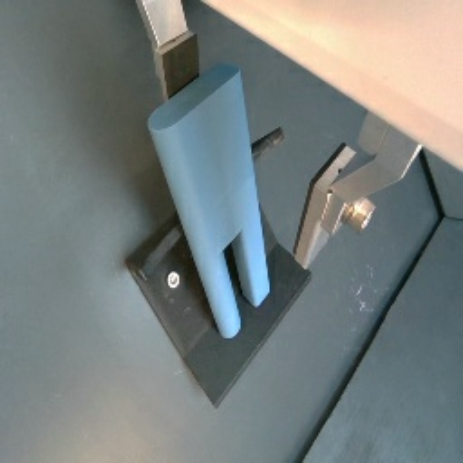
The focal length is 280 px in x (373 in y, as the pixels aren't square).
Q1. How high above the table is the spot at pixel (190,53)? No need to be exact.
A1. It's 107 millimeters up.

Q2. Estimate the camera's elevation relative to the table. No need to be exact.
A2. The camera is at 234 millimeters.

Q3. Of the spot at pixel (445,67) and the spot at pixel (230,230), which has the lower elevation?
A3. The spot at pixel (230,230) is lower.

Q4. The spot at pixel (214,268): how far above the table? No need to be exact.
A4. It's 64 millimeters up.

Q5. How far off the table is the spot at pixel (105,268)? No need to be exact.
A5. Its height is 0 millimeters.

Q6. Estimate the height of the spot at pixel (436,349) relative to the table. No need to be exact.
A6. Its height is 48 millimeters.

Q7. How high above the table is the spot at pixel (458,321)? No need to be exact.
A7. Its height is 52 millimeters.

